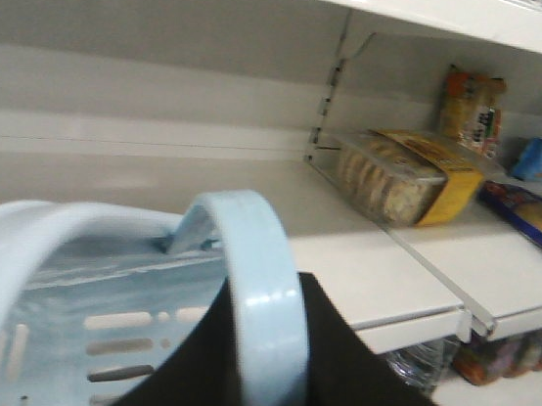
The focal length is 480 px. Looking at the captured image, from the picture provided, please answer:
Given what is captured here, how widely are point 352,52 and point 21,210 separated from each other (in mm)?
675

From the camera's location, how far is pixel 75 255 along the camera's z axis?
0.166 metres

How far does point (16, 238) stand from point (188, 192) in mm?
449

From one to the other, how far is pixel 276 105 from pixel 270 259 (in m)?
0.661

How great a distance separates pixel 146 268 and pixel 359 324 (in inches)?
12.35

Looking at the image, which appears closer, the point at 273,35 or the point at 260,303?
the point at 260,303

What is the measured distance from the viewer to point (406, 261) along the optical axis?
58.1cm

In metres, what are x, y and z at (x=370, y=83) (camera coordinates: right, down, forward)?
(0.166, -0.198, 0.791)

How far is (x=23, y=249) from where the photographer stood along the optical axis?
0.121 metres

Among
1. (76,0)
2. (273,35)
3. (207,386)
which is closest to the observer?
(207,386)

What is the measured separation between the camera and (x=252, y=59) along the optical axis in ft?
2.208

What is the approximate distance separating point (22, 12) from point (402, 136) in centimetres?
50.9

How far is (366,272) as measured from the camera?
536 mm

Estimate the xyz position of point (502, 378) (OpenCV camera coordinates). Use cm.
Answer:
(42.0, 31.8, 88.9)

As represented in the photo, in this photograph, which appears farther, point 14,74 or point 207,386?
point 14,74

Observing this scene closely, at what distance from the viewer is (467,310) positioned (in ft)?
1.819

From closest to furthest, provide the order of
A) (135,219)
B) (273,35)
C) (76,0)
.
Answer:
(135,219)
(76,0)
(273,35)

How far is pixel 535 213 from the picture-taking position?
0.744 metres

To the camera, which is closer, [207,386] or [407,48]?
[207,386]

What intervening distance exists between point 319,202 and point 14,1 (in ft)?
1.388

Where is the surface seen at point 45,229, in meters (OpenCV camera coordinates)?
(-0.060, 0.007, 0.129)

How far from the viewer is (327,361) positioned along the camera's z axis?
0.080 metres

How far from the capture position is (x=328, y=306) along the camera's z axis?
0.326 ft
